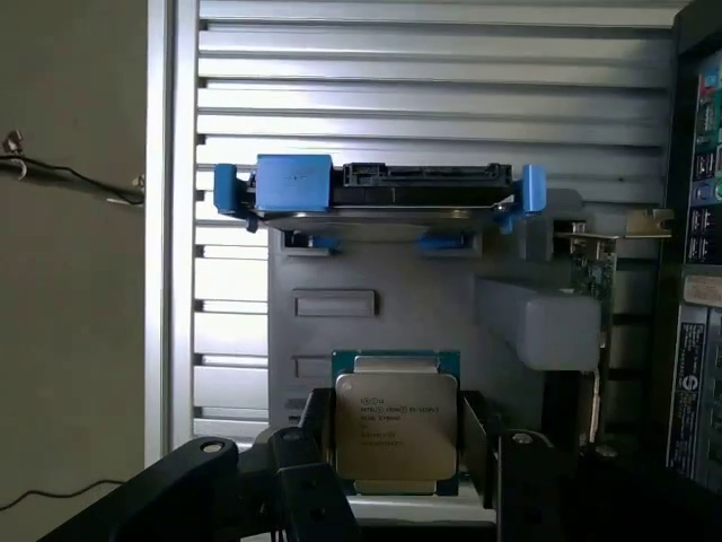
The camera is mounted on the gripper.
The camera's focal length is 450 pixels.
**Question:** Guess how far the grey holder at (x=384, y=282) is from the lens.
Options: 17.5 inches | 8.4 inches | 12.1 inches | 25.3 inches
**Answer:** 12.1 inches

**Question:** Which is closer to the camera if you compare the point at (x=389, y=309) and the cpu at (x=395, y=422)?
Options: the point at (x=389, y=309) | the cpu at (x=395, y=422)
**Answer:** the cpu at (x=395, y=422)

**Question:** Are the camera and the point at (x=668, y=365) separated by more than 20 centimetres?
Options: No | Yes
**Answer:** Yes

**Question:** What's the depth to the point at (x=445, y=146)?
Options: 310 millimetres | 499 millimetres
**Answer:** 310 millimetres

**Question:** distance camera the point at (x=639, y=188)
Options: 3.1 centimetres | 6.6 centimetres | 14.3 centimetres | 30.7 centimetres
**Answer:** 30.7 centimetres

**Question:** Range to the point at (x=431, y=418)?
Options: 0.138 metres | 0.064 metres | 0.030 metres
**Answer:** 0.138 metres

